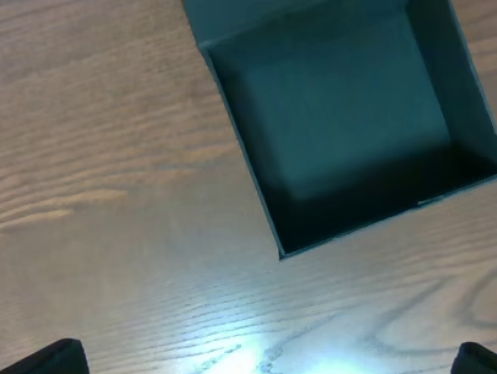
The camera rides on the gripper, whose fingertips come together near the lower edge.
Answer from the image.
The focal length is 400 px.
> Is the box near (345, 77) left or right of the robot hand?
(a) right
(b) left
a
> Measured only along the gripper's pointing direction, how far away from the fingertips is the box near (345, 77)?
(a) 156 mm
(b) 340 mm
b
